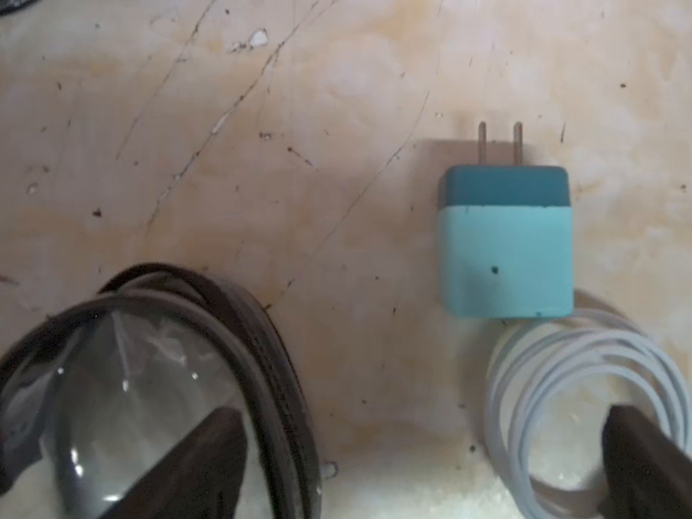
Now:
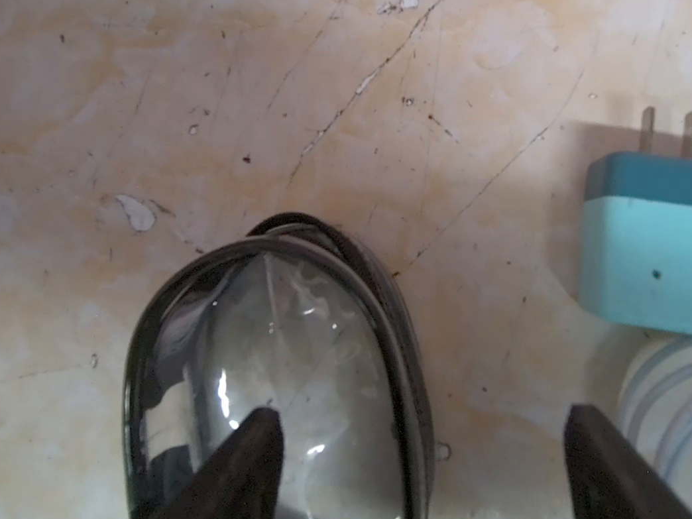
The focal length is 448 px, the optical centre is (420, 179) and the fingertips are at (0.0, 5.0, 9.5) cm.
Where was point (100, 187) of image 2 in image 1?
out of view
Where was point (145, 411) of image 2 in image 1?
out of view
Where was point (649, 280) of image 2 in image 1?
[490, 275]
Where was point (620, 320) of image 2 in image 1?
[470, 315]
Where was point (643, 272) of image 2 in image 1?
[484, 269]
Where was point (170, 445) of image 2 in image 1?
out of view
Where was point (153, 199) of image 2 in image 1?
out of view
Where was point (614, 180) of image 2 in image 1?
[453, 192]
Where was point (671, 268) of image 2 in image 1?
[506, 262]
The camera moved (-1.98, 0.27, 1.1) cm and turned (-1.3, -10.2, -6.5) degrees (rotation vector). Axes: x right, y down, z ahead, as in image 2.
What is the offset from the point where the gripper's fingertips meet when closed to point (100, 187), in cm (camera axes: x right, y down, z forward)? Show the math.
In image 1: out of view, so can't triangulate
Depth by eye ≈ 15.7 cm
Right of the camera = (x - centre x) * depth / focal length = (100 - 420) * 15.7 / 448 = -11.2 cm
Down from the camera = (y - centre y) * depth / focal length = (187 - 179) * 15.7 / 448 = 0.3 cm
Offset = (right, down, depth) - fingertips = (-11.2, 0.3, 15.7) - (0.0, 5.0, 9.5) = (-11.2, -4.7, 6.2) cm
Is that point where the fingertips would close? no
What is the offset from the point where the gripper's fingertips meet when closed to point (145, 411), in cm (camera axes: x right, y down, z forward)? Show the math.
In image 1: out of view, so can't triangulate
Depth by eye ≈ 11.6 cm
Right of the camera ≈ -7.2 cm
Down from the camera ≈ 5.6 cm
Offset = (right, down, depth) - fingertips = (-7.2, 5.6, 11.6) - (0.0, 5.0, 9.5) = (-7.2, 0.6, 2.1) cm
Is that point where the fingertips would close? no
